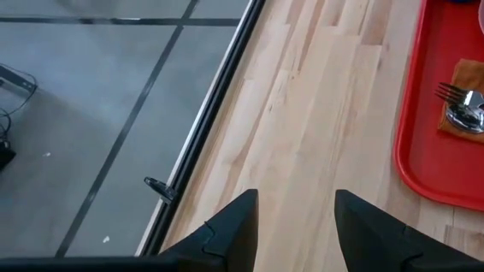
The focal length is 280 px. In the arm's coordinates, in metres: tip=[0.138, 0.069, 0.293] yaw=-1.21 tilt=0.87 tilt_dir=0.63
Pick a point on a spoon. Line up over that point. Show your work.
Spoon: at (470, 122)
Where the gripper would land: (352, 270)
Offset right in the picture ≈ 0.184 m
Offset up in the picture ≈ 0.183 m
Picture right, in the arm's axes = (cos(yaw), sin(yaw)) = (cos(-1.21), sin(-1.21)) = (0.353, -0.936)
Picture up, in the arm's axes = (-sin(yaw), cos(yaw)) = (0.936, 0.353)
Move = offset right × picture right + offset up × picture up = 0.184 × (0.353, -0.936) + 0.183 × (0.936, 0.353) = (0.236, -0.108) m
Goal = tip + move = (0.138, 0.069) + (0.236, -0.108) = (0.374, -0.039) m
Distance to move = √(0.236² + (-0.108)²) = 0.260 m
Lined up before moving (within 0.02 m)? 0.260 ≥ 0.02, so no
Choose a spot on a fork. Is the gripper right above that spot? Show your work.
Fork: at (458, 92)
Where the gripper would land: (352, 270)
Offset right in the picture ≈ 0.182 m
Offset up in the picture ≈ 0.232 m
Picture right, in the arm's axes = (cos(yaw), sin(yaw)) = (cos(-1.21), sin(-1.21)) = (0.353, -0.936)
Picture up, in the arm's axes = (-sin(yaw), cos(yaw)) = (0.936, 0.353)
Move = offset right × picture right + offset up × picture up = 0.182 × (0.353, -0.936) + 0.232 × (0.936, 0.353) = (0.281, -0.088) m
Goal = tip + move = (0.138, 0.069) + (0.281, -0.088) = (0.419, -0.019) m
Distance to move = √(0.281² + (-0.088)²) = 0.294 m
Lined up (within 0.02 m)? 0.294 ≥ 0.02, so no
